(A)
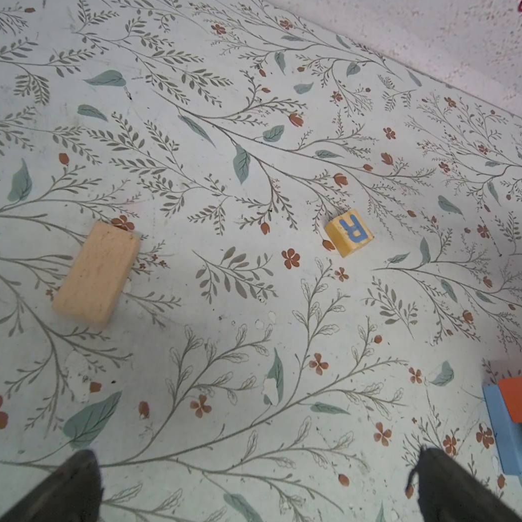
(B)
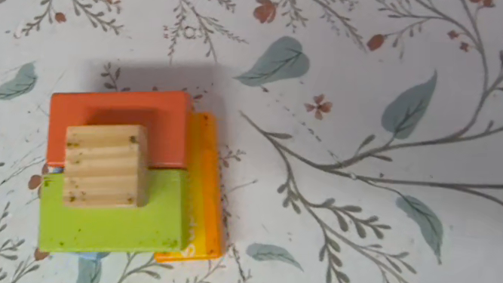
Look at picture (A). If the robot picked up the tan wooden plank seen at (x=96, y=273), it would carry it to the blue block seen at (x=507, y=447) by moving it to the right in the frame.
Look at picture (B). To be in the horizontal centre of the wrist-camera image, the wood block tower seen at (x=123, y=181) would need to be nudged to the right.
